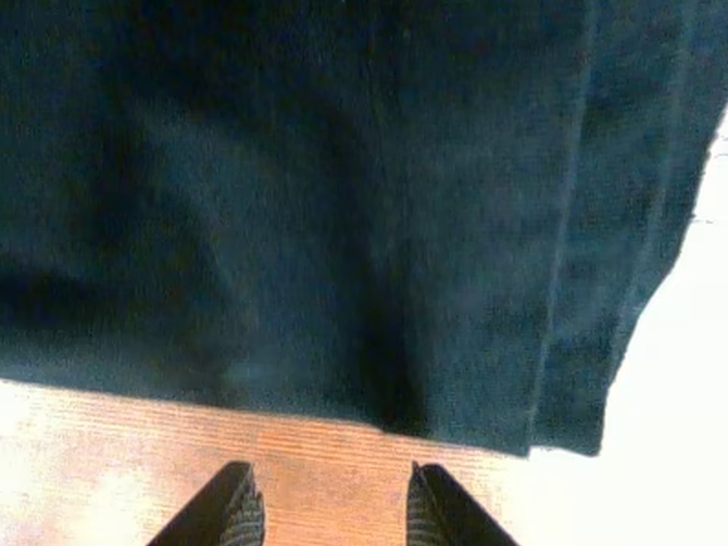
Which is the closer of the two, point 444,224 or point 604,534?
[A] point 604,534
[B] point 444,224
B

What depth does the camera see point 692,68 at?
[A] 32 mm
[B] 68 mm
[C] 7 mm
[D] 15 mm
B

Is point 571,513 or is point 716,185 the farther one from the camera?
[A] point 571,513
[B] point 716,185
A

